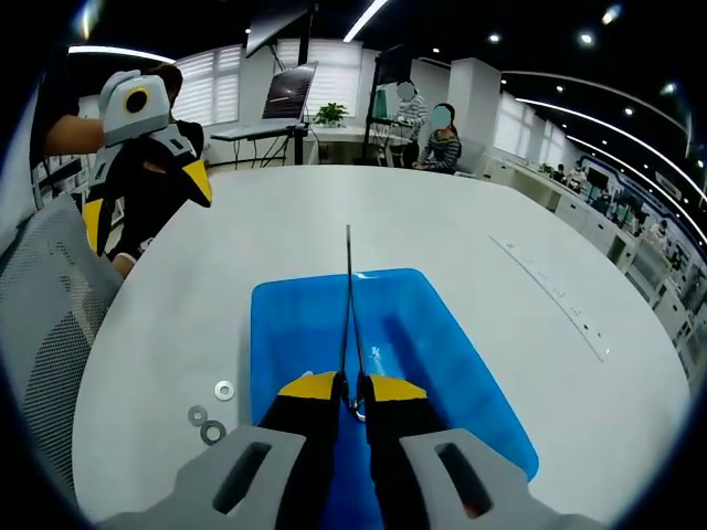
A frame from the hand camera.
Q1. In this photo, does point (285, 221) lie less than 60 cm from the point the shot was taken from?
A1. Yes.

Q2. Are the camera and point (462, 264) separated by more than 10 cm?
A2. Yes.

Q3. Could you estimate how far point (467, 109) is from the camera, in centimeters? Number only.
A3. 285.9

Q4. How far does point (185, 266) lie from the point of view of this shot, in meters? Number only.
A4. 0.226

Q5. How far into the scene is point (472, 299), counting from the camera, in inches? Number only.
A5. 9.0

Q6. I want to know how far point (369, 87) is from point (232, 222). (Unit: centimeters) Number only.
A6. 436.3

